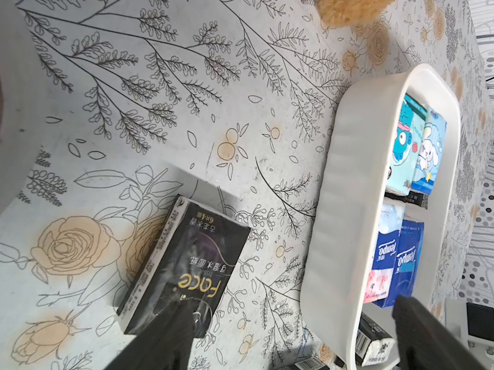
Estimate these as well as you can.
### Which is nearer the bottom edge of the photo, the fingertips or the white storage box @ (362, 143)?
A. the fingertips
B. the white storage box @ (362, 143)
A

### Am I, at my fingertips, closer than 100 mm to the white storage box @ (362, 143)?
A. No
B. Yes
A

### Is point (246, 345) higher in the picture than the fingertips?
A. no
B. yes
A

